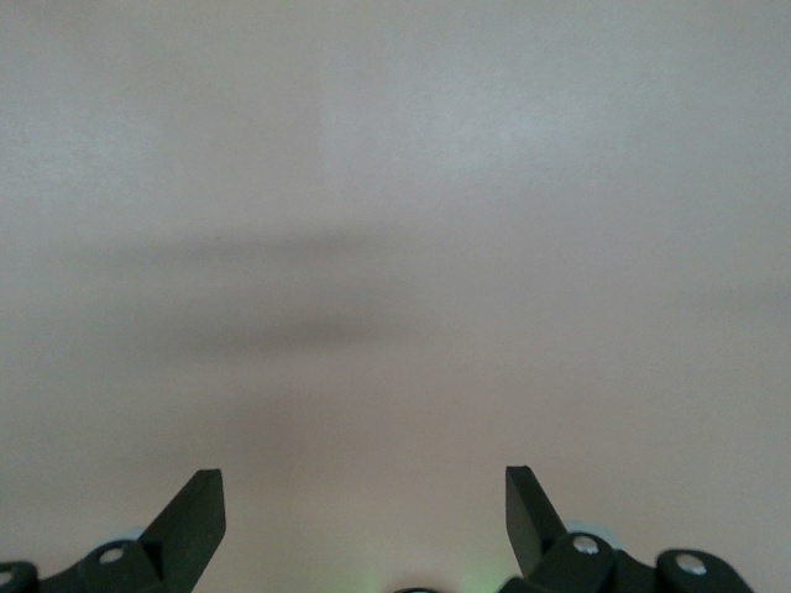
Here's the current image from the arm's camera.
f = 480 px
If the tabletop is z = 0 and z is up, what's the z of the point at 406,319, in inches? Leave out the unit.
0.0

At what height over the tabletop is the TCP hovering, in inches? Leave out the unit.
16.0

